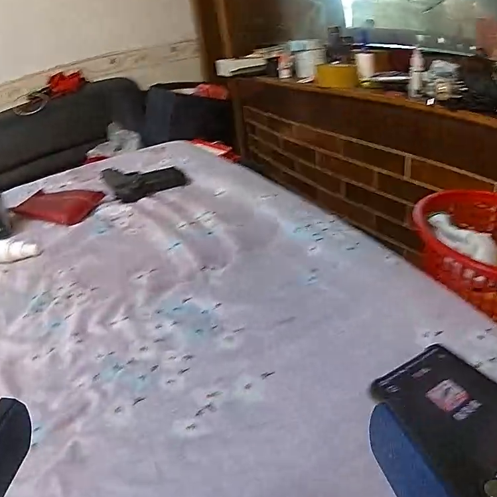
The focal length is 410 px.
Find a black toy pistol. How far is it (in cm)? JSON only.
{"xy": [144, 182], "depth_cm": 60.4}
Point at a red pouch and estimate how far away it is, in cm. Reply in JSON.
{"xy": [60, 207], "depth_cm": 57.9}
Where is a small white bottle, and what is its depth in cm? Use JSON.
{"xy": [4, 251], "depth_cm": 47.8}
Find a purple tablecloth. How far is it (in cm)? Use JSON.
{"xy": [105, 348], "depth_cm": 32.7}
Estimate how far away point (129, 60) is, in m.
1.656
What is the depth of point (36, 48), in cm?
147.9
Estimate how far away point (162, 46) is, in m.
1.682
